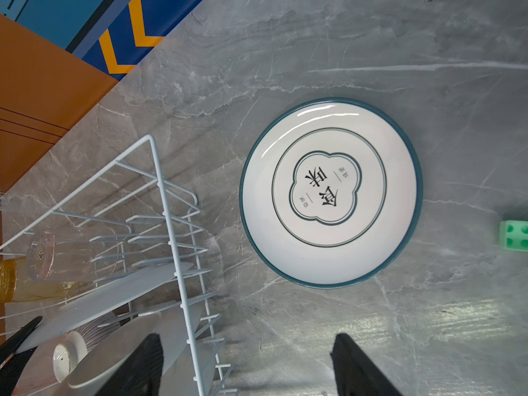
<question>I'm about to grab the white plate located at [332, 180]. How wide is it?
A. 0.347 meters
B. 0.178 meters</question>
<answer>B.</answer>
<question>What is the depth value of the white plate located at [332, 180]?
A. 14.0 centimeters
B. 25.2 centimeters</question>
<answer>B.</answer>
